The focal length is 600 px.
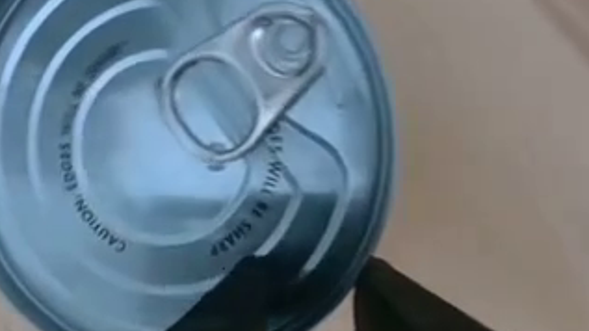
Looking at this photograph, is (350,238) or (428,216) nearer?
(350,238)

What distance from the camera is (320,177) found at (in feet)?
0.348

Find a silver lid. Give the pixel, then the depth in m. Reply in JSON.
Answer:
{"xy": [171, 127], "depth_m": 0.108}

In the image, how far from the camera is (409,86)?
161 millimetres

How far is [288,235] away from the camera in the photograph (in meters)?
0.106

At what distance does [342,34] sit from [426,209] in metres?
0.069

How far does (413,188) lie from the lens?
16.0cm

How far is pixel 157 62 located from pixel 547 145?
3.98 inches

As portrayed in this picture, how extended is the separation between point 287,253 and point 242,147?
2.0cm

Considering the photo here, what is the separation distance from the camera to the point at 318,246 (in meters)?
0.106

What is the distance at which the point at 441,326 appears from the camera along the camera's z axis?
3.05 inches

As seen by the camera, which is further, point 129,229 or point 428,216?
point 428,216

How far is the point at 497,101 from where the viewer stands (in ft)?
0.516

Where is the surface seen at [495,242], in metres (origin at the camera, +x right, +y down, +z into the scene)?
(0.051, 0.020, 0.157)

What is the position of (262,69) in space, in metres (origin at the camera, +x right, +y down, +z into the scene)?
(-0.006, -0.017, 0.105)

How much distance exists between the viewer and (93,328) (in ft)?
0.366

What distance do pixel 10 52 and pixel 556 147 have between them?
5.05 inches
